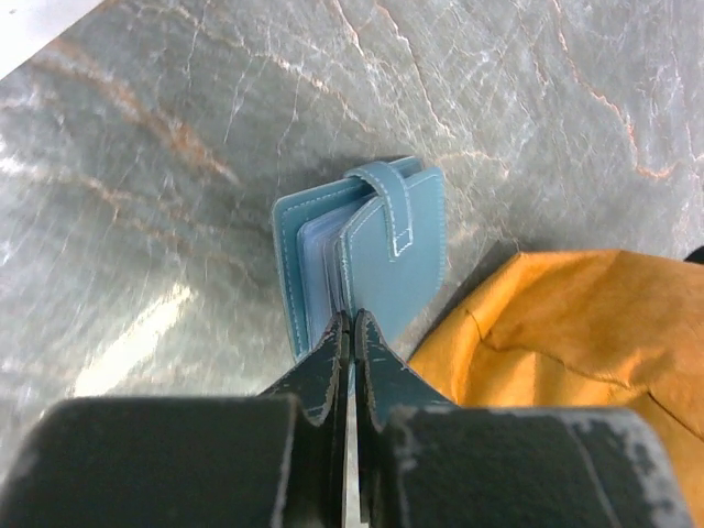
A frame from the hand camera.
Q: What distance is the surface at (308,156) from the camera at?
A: About 18.8 cm
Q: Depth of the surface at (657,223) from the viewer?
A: About 42.0 cm
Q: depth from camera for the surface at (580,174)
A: About 31.4 cm
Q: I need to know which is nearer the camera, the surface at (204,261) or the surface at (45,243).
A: The surface at (45,243)
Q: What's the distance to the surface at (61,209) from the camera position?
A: About 14.2 cm
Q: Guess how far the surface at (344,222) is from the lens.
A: About 15.0 cm
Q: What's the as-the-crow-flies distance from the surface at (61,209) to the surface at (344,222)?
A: About 9.5 cm
